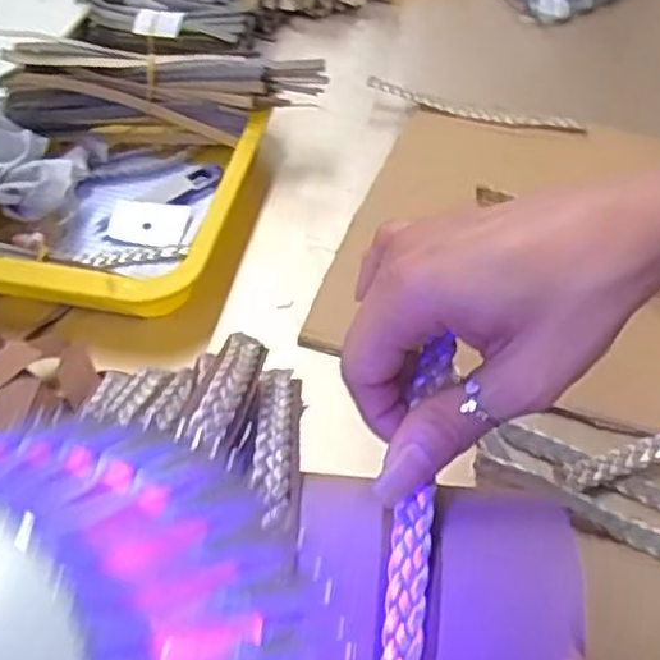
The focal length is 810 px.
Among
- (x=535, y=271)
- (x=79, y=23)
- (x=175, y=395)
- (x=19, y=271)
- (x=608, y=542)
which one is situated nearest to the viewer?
(x=535, y=271)

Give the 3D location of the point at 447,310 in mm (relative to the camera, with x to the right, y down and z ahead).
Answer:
(37, -7, 263)

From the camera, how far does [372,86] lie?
636 mm

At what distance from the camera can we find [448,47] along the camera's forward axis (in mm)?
699

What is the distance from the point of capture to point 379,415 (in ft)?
0.96

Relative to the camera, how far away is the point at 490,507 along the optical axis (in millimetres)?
294

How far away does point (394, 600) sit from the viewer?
0.27 meters

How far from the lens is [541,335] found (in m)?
0.26

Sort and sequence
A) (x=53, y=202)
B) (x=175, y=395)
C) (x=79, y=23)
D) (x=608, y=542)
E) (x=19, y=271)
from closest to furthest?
(x=175, y=395), (x=608, y=542), (x=19, y=271), (x=53, y=202), (x=79, y=23)

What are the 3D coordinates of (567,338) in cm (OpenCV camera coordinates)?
(7.4, 0.2, 26.1)

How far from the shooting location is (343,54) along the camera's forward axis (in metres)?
0.70

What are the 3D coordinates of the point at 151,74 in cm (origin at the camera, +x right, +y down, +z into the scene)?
(-12.6, -18.0, 55.2)

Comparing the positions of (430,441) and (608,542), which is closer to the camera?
(430,441)

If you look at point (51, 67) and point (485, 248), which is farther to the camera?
point (51, 67)

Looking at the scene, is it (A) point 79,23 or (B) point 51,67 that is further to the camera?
(A) point 79,23

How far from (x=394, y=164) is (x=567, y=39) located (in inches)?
10.12

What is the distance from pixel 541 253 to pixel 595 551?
0.21 metres

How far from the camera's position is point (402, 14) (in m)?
0.76

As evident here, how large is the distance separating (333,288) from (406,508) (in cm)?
24.2

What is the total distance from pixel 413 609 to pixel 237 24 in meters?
0.54

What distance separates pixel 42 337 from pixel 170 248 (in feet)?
0.34

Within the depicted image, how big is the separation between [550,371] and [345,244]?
0.28m

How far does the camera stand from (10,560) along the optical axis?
0.300ft
